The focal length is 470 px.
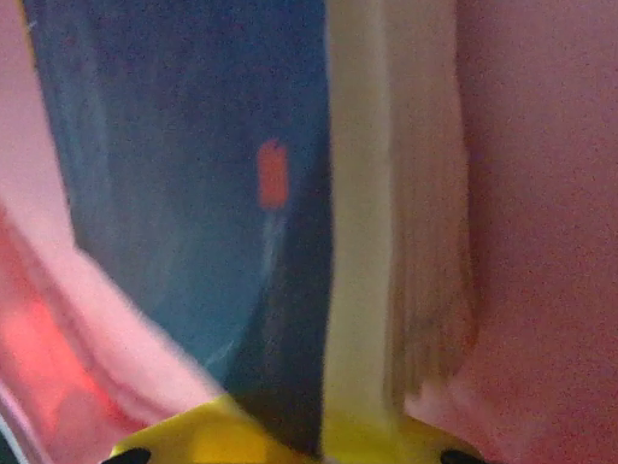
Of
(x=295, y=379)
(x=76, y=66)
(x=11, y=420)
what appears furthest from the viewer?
(x=11, y=420)

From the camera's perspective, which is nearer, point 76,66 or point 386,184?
point 386,184

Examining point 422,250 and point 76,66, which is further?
point 76,66

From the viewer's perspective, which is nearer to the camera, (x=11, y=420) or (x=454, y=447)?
(x=454, y=447)

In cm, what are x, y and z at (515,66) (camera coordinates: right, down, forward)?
(3.5, -2.8, 8.2)

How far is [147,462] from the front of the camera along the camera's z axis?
0.199 ft

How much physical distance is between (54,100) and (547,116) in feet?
0.482

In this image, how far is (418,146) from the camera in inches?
3.31

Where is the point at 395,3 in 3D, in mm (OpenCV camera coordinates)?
(14, -38, 78)

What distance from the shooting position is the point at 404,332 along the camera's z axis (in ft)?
0.284

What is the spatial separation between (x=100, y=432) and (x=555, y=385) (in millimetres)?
170

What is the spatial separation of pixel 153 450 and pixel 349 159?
5.5 centimetres

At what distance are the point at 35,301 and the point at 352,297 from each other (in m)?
0.188

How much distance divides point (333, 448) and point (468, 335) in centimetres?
4.2

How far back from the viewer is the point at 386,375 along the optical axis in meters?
0.084

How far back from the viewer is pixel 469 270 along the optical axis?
97mm

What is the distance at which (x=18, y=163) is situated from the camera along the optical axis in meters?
0.193

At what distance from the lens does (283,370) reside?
0.301ft

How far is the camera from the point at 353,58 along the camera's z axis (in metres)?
0.081

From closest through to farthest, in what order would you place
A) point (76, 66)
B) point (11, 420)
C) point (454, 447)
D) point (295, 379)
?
point (454, 447) → point (295, 379) → point (76, 66) → point (11, 420)

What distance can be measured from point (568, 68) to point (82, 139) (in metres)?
0.134

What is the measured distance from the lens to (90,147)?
0.475 feet

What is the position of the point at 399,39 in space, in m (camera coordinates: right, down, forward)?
(0.015, -0.032, 0.079)
